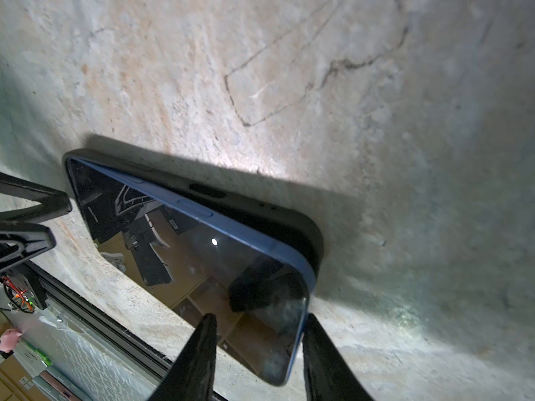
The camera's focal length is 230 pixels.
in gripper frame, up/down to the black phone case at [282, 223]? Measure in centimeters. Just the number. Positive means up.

+4.2

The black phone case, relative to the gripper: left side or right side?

right

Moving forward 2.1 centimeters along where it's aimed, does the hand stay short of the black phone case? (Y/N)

N

